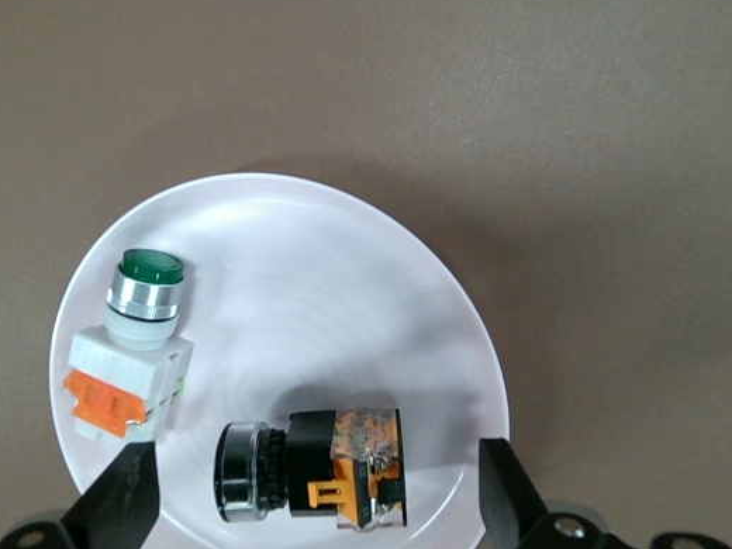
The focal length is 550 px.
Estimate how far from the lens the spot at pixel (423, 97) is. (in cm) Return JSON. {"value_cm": 19.4}
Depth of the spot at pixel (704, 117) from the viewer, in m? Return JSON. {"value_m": 0.178}
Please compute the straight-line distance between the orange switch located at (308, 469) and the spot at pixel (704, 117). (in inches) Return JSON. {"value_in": 7.0}
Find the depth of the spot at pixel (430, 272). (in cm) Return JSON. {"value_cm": 19.7}
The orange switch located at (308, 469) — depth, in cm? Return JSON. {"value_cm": 19.3}
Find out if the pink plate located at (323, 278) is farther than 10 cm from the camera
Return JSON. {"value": true}
